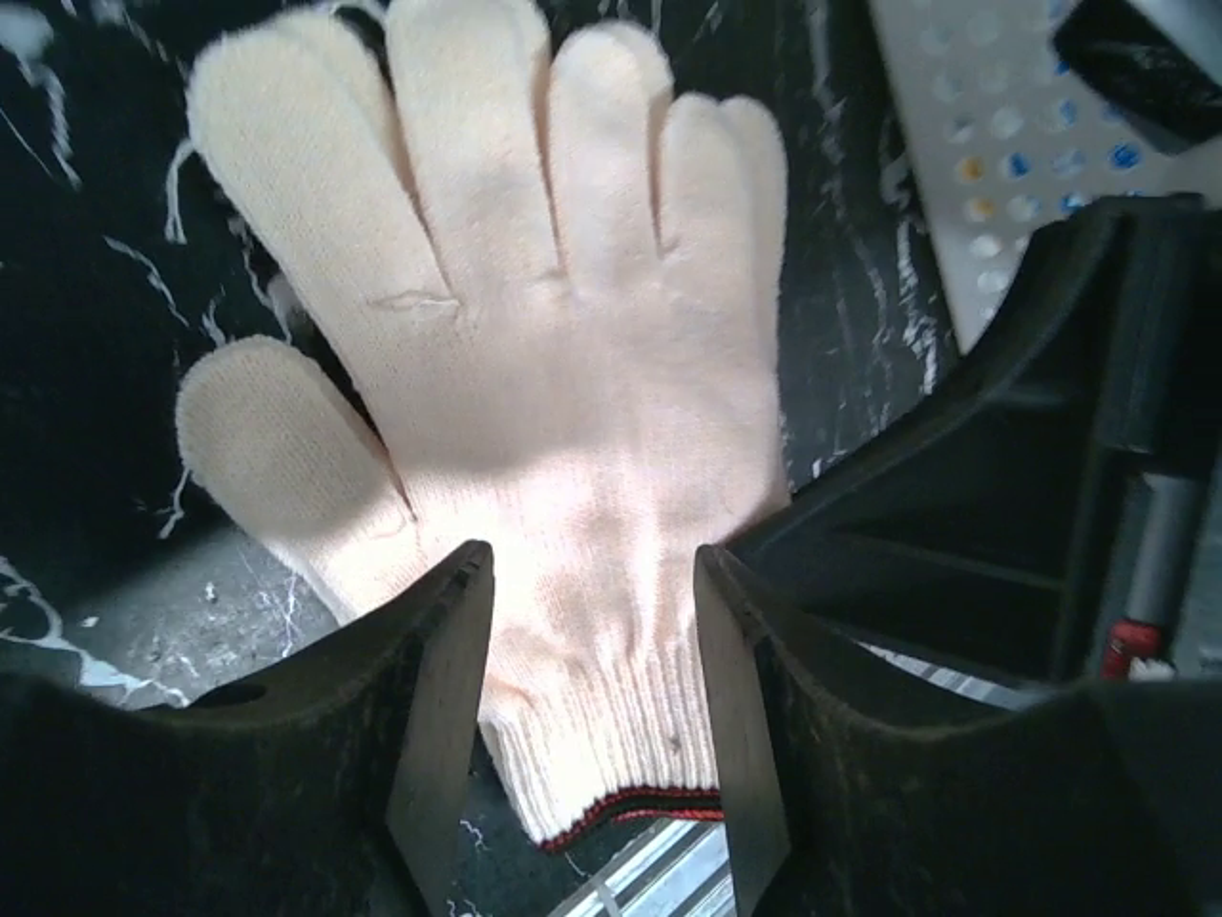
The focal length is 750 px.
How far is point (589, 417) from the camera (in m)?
0.18
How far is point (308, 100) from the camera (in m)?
0.14
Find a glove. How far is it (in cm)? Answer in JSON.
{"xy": [516, 383], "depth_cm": 17.3}
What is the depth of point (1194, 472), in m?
0.14
